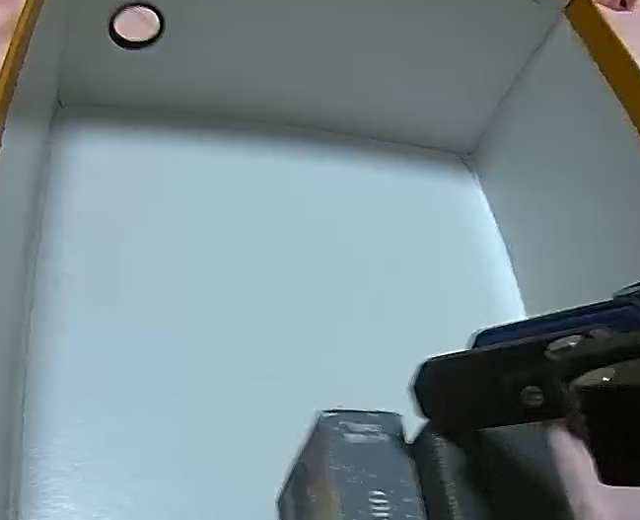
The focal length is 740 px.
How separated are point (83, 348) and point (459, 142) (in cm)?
19.4

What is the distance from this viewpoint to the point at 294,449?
22.7 centimetres

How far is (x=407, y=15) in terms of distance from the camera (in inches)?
11.14

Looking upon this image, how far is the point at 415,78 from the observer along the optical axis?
0.307 meters

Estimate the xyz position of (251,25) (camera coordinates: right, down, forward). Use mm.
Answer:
(-28, -94, 281)

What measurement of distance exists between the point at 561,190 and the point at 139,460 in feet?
0.618

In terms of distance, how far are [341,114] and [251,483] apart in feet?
0.557

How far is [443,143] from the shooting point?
33.5 cm

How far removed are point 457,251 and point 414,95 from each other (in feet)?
0.234

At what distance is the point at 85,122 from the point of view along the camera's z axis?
0.289m

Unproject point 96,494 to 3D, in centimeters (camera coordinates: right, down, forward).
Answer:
(-6.7, 6.6, 20.1)

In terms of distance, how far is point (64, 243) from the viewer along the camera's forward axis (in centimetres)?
25.4

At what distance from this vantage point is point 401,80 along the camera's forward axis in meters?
0.308

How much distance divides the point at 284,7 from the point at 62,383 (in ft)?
0.529

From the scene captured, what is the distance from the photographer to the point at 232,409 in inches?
9.08

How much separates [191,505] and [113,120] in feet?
0.539

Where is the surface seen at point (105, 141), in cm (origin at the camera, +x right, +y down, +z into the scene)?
(-8.7, -5.0, 28.6)

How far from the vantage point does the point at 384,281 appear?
0.281 meters
